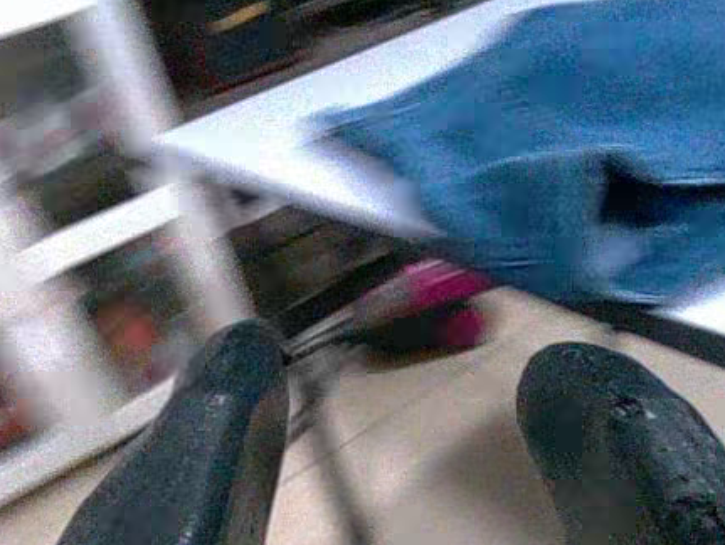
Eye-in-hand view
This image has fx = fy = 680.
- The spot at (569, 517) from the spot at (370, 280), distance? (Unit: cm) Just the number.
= 71.7
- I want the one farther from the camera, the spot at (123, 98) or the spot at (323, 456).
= spot at (123, 98)
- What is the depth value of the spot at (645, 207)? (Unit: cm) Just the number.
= 28.0
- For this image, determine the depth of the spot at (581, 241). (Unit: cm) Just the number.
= 25.7
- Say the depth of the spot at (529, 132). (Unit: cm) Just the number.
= 37.9
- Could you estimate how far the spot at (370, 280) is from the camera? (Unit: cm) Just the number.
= 80.3
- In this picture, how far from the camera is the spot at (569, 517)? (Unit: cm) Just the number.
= 8.6
